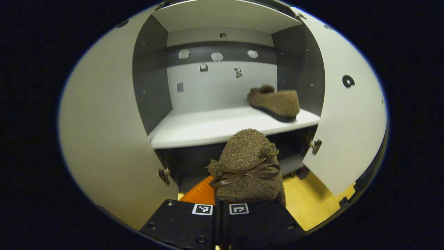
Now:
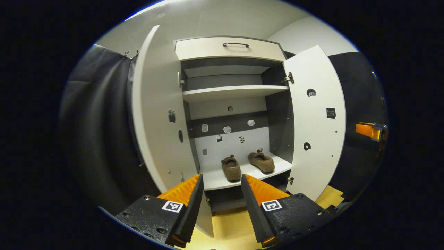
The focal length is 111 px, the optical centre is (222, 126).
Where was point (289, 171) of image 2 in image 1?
[315, 127]
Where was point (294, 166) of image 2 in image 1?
[324, 117]
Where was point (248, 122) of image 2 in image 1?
[249, 53]
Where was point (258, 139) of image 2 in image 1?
[263, 76]
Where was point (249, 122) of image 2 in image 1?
[250, 52]
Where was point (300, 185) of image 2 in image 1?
[329, 156]
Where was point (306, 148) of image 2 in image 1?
[347, 84]
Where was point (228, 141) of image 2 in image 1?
[218, 73]
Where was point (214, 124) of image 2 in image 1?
[198, 49]
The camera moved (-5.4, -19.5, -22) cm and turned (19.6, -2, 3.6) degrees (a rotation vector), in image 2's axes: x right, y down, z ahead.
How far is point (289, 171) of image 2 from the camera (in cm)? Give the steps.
Match in image 1: (315, 127)
Lens distortion: too large to triangulate
Depth by eye: about 47.2 cm
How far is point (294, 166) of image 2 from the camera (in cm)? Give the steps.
Match in image 1: (324, 117)
Lens distortion: too large to triangulate
Depth by eye: about 43.6 cm
